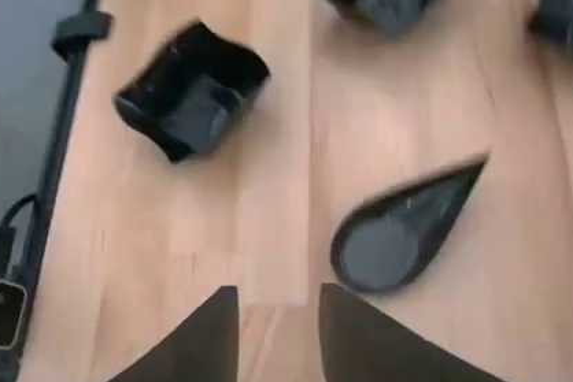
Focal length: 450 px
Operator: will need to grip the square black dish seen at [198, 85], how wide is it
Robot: Best guess: 8.4 cm.
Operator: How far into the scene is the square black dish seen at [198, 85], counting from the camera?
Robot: Somewhere near 29.2 cm.
